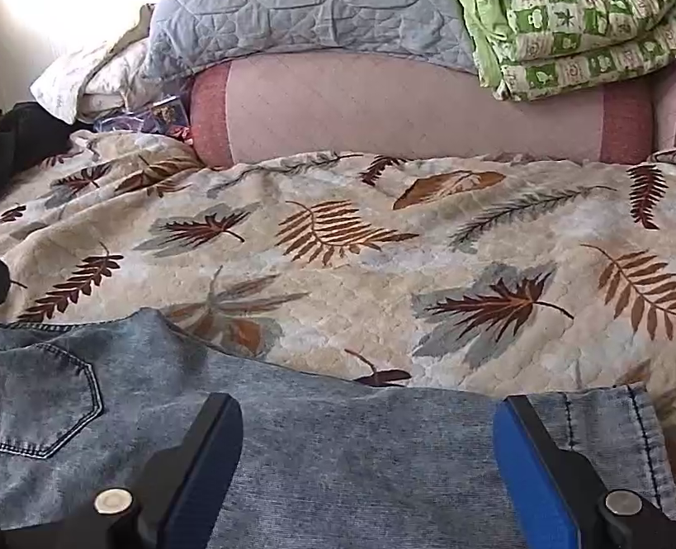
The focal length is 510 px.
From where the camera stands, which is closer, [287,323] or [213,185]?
[287,323]

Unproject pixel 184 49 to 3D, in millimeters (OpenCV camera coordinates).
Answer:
(-270, -389, 792)

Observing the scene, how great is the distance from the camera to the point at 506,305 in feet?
1.46

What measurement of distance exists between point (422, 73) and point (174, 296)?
1.626 ft

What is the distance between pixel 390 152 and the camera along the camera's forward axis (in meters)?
0.79

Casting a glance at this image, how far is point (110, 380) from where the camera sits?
0.38 metres

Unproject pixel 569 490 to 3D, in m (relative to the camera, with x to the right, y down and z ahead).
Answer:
(0.041, 0.039, 0.078)

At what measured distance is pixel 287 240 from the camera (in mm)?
588

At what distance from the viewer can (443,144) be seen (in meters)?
0.76

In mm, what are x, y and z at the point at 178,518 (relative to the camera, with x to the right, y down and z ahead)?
(-25, 38, 71)

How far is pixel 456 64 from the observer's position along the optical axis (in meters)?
0.70

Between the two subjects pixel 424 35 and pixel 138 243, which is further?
pixel 424 35

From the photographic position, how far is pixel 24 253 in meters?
0.55

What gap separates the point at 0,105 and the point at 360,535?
1.57m

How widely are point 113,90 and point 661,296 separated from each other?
0.93 m

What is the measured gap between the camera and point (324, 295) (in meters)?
0.49

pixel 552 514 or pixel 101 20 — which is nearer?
pixel 552 514

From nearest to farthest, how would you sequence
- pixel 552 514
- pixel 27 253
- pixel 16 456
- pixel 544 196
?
pixel 552 514 < pixel 16 456 < pixel 27 253 < pixel 544 196

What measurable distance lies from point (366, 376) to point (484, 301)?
137mm

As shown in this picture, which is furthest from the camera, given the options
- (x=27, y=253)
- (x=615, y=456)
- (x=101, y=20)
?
(x=101, y=20)

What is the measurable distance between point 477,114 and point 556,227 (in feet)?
0.88

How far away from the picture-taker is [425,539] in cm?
25.3

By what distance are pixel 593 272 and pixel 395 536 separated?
33.1 cm
